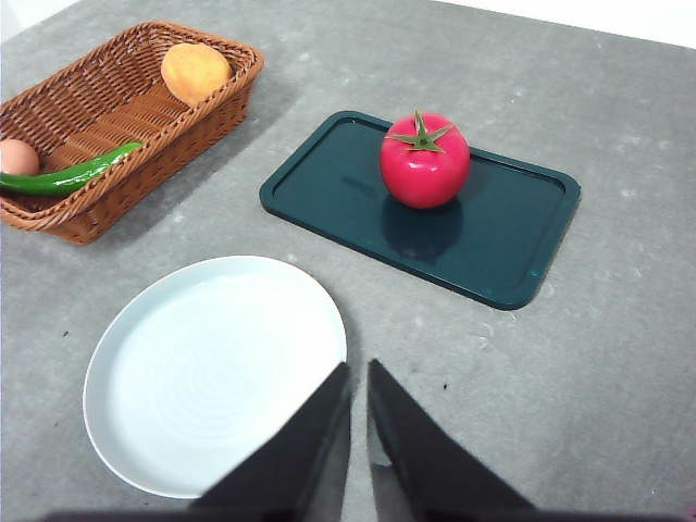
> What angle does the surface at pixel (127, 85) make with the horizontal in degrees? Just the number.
71
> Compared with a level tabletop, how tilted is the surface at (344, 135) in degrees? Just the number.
0
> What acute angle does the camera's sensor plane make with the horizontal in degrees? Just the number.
38
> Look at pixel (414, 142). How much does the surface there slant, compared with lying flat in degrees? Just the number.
14
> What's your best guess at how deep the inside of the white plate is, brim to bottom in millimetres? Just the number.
15
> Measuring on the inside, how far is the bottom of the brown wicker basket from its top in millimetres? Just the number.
57
